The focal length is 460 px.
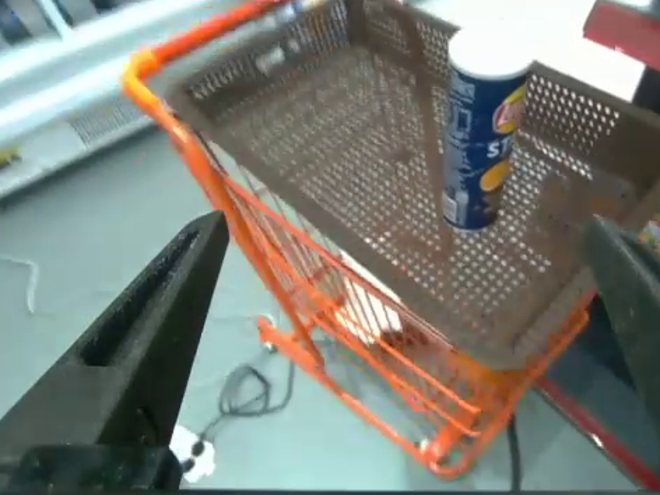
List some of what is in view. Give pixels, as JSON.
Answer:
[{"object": "can", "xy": [483, 130]}]

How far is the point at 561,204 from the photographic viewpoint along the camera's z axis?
19.65 inches

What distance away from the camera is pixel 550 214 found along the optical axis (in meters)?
0.497

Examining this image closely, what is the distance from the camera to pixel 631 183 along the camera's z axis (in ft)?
1.564

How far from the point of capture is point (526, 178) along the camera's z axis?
52.1cm

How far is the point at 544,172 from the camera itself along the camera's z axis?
52.0 cm
